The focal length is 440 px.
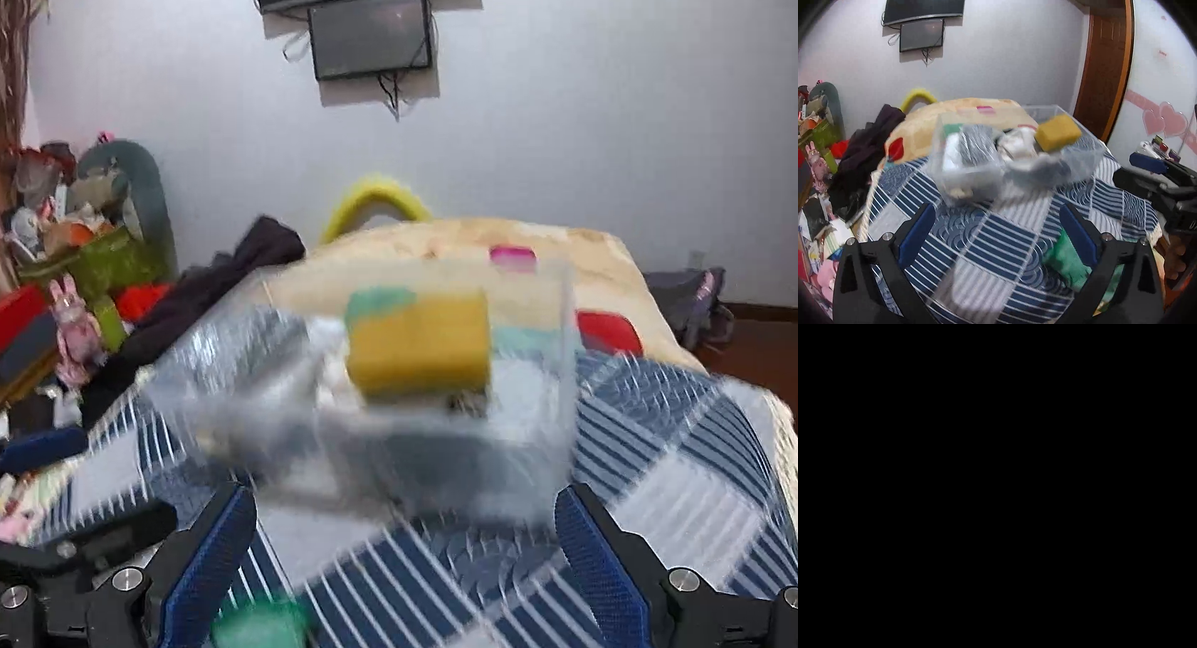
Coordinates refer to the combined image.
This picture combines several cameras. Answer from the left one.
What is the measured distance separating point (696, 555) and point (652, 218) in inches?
63.33

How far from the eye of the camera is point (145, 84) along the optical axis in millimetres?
1388

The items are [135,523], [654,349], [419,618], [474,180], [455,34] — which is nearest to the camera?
[135,523]

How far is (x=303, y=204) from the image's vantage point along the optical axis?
63.41 inches

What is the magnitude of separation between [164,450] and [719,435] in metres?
0.387

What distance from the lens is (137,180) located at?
1.470 m

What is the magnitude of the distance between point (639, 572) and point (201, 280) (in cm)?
99.8

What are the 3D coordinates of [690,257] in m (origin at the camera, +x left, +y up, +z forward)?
(-1.164, 0.305, 1.478)

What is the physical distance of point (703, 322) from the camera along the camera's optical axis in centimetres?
130.4

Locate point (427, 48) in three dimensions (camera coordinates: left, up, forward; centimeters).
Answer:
(-8.6, 89.7, 122.1)

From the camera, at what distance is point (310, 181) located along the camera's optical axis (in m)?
1.563

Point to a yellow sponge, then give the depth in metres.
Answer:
[419, 349], 0.195 metres

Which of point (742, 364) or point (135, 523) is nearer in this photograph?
point (135, 523)

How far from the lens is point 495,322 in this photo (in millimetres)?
318

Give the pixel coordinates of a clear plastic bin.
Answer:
[527, 445]

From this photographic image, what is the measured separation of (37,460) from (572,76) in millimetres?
1616

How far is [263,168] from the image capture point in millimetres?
1552

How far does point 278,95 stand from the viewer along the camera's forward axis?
55.41 inches

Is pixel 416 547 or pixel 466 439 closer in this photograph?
pixel 466 439
